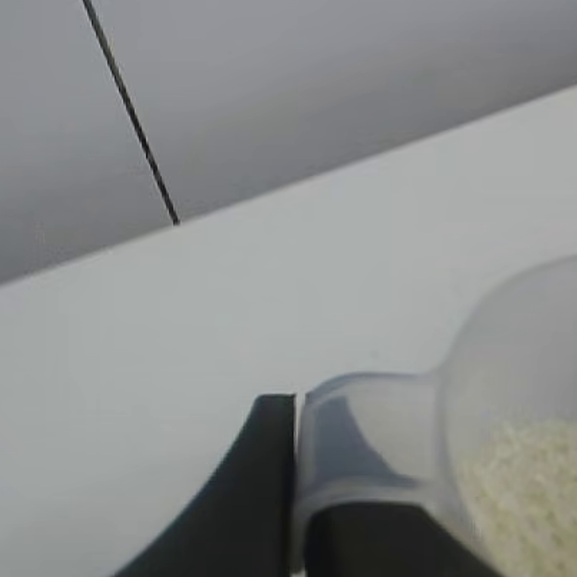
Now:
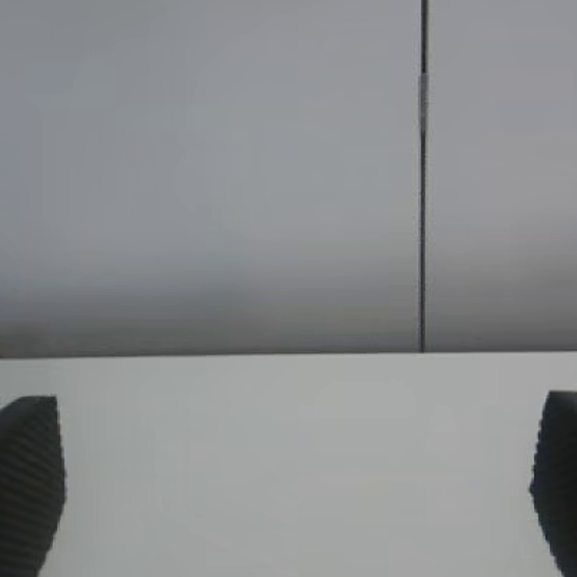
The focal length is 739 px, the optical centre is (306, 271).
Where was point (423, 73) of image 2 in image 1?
out of view
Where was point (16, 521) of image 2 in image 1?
on the gripper
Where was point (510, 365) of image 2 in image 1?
[259, 220]
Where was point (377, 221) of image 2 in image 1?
[27, 96]
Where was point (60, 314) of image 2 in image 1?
out of view
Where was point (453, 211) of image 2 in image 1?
[120, 51]
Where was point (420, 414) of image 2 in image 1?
[144, 308]
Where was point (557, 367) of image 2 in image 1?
[318, 201]
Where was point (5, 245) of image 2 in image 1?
out of view
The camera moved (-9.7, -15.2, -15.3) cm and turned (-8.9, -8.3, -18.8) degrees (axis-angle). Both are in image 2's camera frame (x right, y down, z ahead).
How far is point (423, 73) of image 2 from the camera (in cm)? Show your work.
In image 1: out of view, so can't triangulate
Depth by eye ≈ 45.2 cm
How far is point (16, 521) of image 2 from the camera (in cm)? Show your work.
In image 1: it moves with the camera, so can't triangulate
Depth by eye ≈ 10.5 cm
